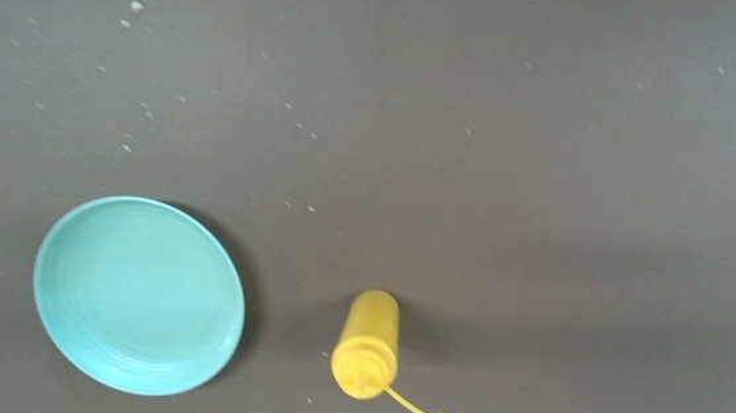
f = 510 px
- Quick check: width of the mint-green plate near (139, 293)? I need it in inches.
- 7.9 inches
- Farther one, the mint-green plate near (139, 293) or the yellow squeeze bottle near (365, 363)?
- The mint-green plate
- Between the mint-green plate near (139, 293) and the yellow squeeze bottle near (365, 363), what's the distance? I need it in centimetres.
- 28.0 centimetres
